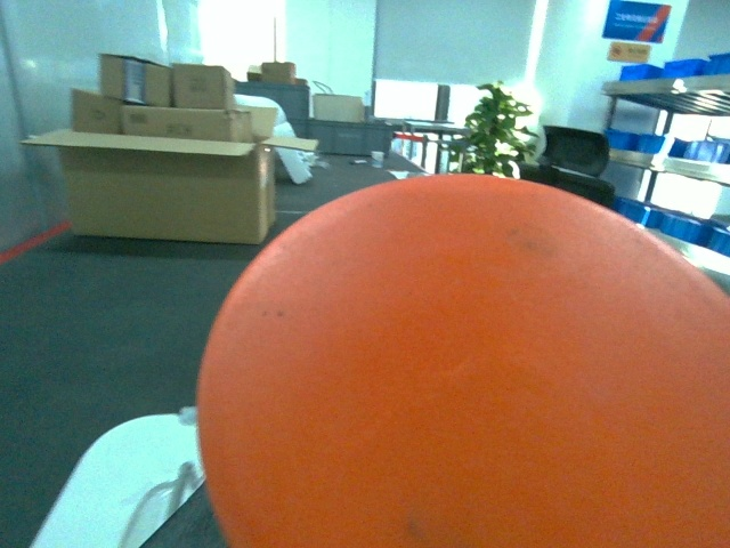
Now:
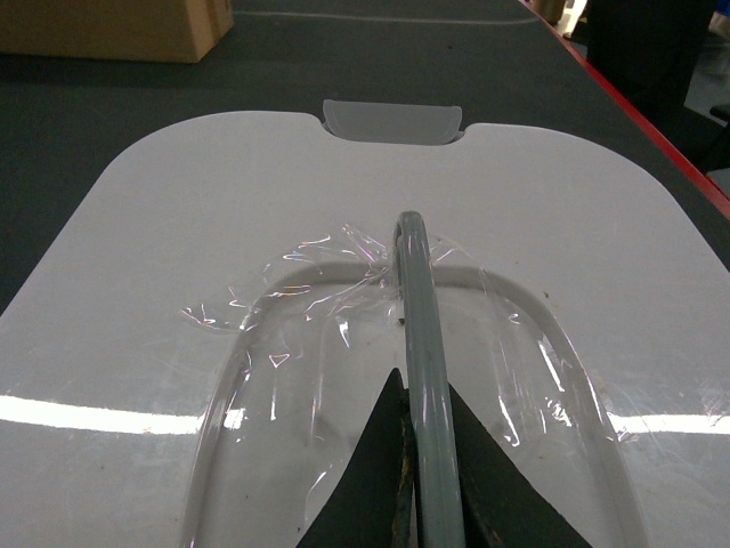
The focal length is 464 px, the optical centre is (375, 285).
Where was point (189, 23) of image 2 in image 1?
[259, 217]
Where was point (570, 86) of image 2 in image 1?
hidden
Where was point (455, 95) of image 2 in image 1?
hidden
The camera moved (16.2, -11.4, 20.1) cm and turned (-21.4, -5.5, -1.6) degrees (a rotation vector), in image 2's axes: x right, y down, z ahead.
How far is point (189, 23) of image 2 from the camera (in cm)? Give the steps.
Match in image 1: (259, 217)
Lens distortion: small
Without the rotation = (259, 217) rotated by (21.4, 5.5, 1.6) degrees = (298, 20)
Shift in x = 298 - 189 = 109 px
Pixels from centre = 298 - 375 = -77 px
Depth = (focal length * move right - pixels from centre * move ahead) / shift = (464 * 16.2 - (-77) * 20.1) / 109 = (7516.8 - (-1547.7)) / 109 = 9064.5 / 109 = 83.2 cm
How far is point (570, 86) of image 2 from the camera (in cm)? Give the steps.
Match in image 1: hidden, so can't triangulate
Depth ≈ 88.7 cm
